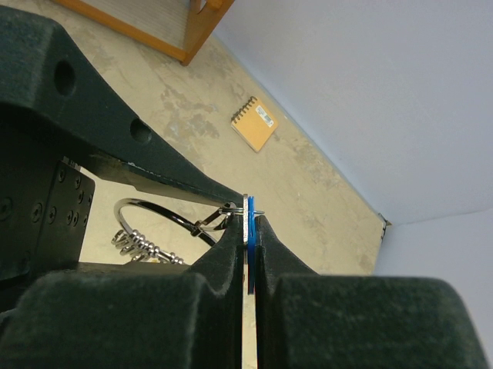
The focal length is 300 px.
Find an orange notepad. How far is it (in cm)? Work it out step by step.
Pixel: (254, 122)
Edge pixels: (240, 108), (269, 137)
Size in pixels = sqrt((269 - 240)^2 + (137 - 108)^2) = 41 px
True size: about 8.5 cm
Distance from the camera = focal length * true size / size in pixels = 300 * 8.5 / 41 = 62.2 cm
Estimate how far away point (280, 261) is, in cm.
8.8
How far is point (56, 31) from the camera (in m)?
0.07
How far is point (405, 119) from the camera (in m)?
0.63
